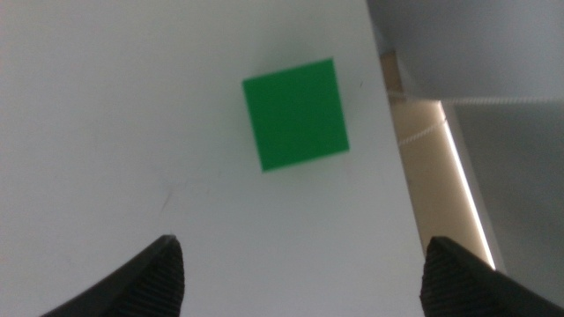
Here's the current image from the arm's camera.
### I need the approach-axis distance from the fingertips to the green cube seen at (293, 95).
Around 102 mm forward.

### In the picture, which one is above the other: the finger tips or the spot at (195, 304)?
The finger tips appear above the spot at (195, 304) in the picture.

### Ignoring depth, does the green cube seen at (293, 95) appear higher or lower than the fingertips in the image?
In the image, the green cube seen at (293, 95) appears higher than the fingertips.

